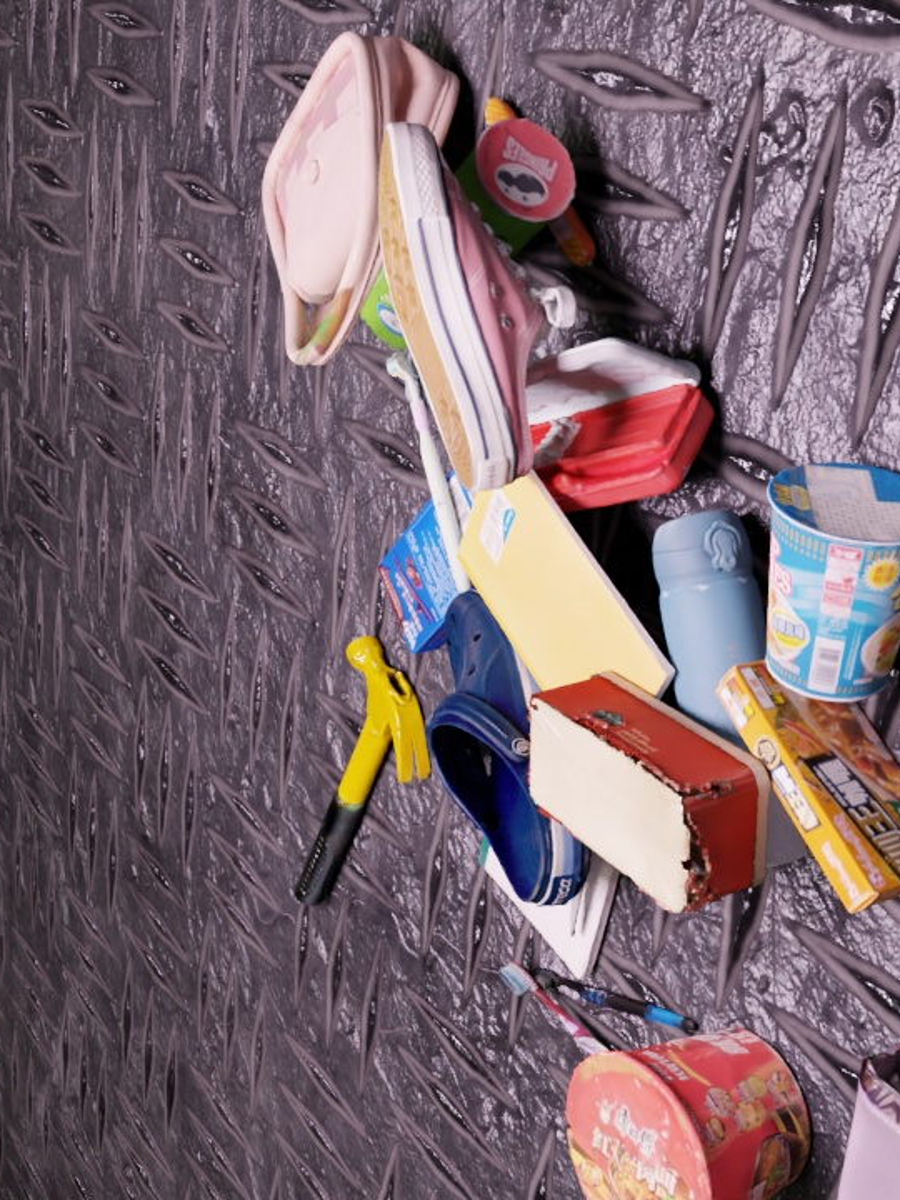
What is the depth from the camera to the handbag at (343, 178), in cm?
112.7
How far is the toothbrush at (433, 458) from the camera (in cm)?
116.5
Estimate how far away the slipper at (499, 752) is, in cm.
109.4
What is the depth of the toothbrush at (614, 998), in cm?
113.1
